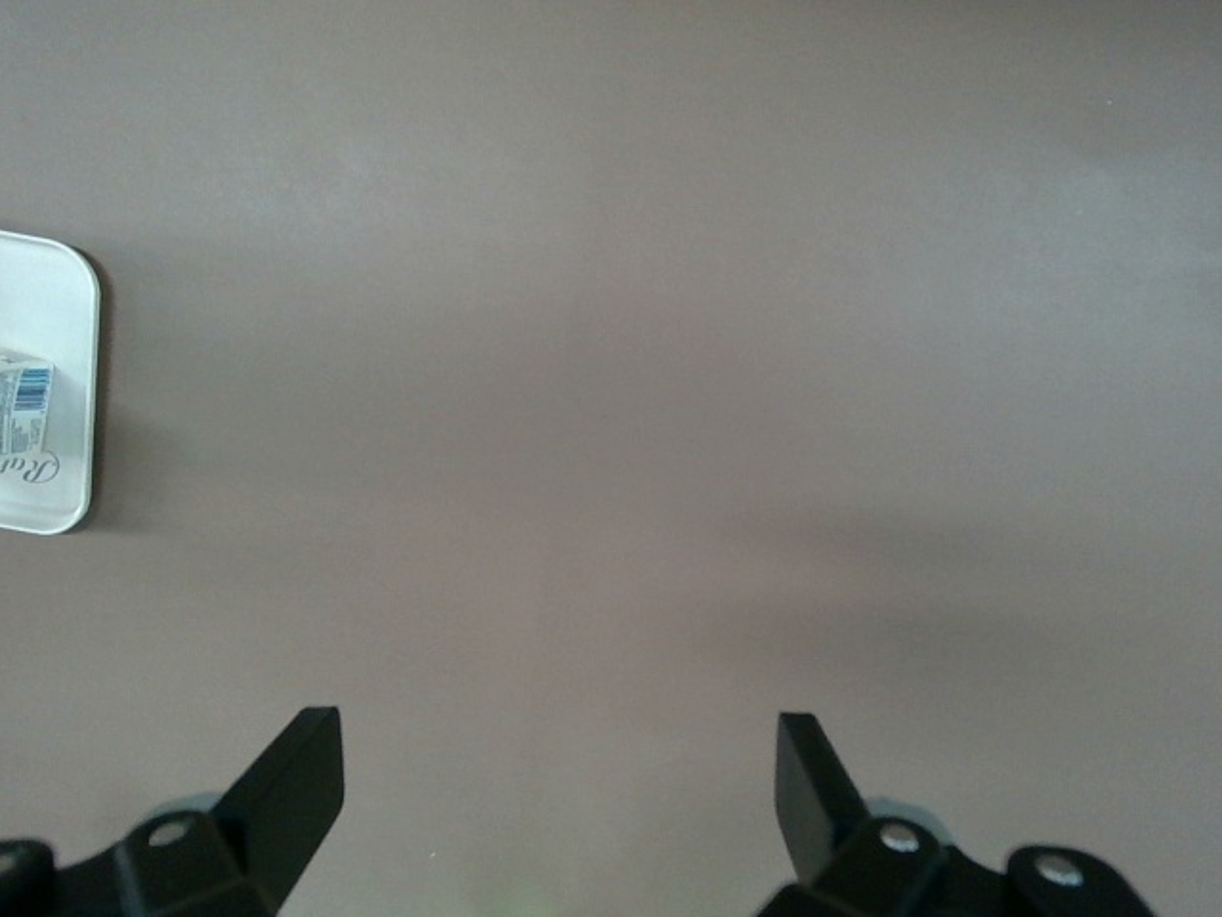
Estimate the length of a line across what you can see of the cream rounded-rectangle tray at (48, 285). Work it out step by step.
Physical size ≈ 21.8 cm
Opposite edges: (50, 241), (50, 533)
Apparent size = 533 - 241 = 292 px
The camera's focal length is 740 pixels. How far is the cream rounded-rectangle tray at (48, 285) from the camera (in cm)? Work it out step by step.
Distance = focal length * physical size / apparent size = 740 * 21.8 / 292 = 55.2 cm
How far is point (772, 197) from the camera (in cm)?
52.4
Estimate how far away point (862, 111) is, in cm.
51.3
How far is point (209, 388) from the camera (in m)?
0.552
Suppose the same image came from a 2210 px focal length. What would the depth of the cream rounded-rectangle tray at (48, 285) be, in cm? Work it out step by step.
Distance = focal length * physical size / apparent size = 2210 * 21.8 / 292 = 165.0 cm
